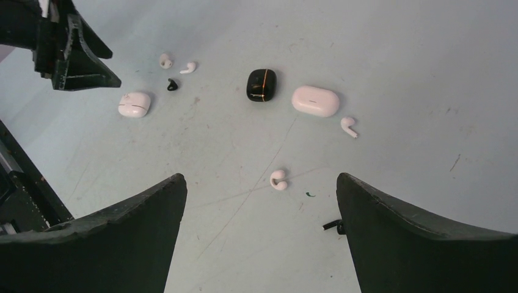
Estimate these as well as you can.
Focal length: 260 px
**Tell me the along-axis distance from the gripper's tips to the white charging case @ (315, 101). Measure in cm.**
19.6 cm forward.

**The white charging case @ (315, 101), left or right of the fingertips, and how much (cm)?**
Roughly 7.5 cm right for the white charging case @ (315, 101).

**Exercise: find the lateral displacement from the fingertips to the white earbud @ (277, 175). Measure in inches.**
Probably 0.9 in right.

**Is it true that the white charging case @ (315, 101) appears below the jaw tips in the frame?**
No.

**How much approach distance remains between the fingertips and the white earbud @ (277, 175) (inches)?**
It's 4.4 in.

